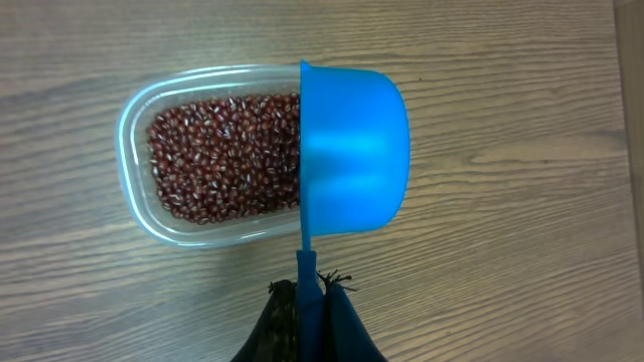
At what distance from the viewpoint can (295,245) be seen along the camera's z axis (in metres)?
0.311

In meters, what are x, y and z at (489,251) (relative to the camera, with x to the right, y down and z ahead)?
(0.198, 0.084, 0.378)

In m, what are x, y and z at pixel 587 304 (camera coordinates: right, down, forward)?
(0.353, 0.164, 0.425)

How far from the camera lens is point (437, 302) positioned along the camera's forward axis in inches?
14.12

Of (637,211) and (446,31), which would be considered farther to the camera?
(637,211)

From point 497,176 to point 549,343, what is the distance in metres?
0.229

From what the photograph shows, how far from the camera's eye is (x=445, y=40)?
0.354m

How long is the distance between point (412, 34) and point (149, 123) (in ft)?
0.887

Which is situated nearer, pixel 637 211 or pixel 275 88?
pixel 275 88

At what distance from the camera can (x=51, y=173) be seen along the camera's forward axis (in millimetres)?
254

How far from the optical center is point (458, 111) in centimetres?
36.0

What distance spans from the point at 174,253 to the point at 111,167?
88mm

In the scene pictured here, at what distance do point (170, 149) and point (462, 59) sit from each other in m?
0.315

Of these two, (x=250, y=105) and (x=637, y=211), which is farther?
(x=637, y=211)

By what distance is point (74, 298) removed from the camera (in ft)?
0.852

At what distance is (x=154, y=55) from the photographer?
0.895 ft

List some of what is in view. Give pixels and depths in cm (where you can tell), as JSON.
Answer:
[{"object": "beans", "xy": [222, 151], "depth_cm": 24.7}, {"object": "blue scoop", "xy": [351, 151]}]

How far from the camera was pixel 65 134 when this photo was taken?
256mm
